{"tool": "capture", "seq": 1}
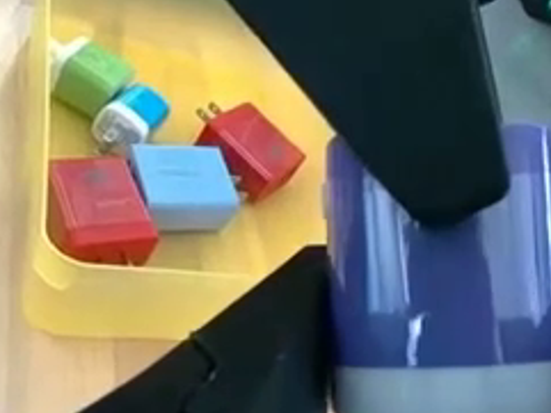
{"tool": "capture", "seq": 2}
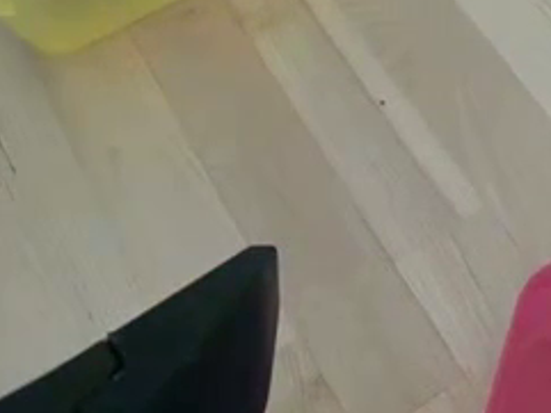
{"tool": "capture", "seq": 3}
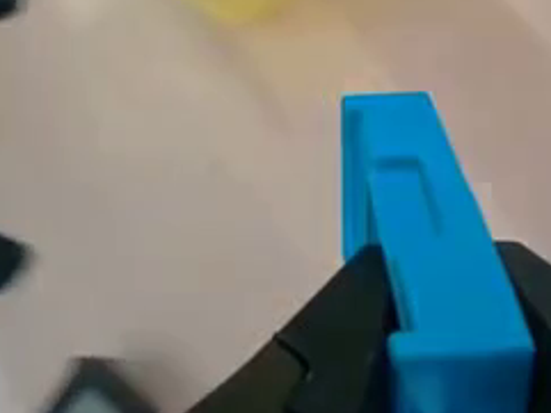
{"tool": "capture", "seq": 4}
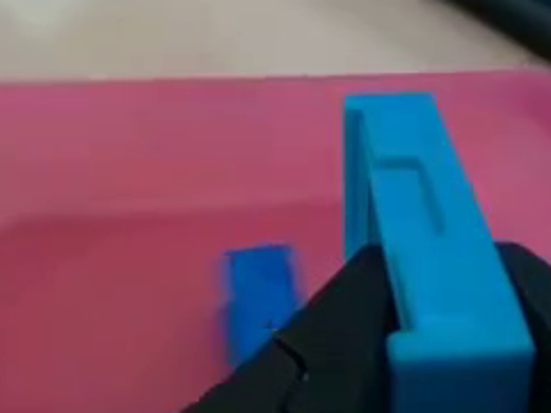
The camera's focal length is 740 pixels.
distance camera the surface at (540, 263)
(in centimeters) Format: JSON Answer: {"estimate_cm": 9.5}
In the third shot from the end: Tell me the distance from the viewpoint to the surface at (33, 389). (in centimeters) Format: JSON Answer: {"estimate_cm": 7.0}
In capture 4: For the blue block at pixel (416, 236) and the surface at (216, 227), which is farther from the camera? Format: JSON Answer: {"estimate": "surface at (216, 227)"}
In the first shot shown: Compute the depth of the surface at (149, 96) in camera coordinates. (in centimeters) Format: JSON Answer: {"estimate_cm": 46.1}
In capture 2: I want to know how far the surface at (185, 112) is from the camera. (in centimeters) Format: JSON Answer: {"estimate_cm": 34.5}
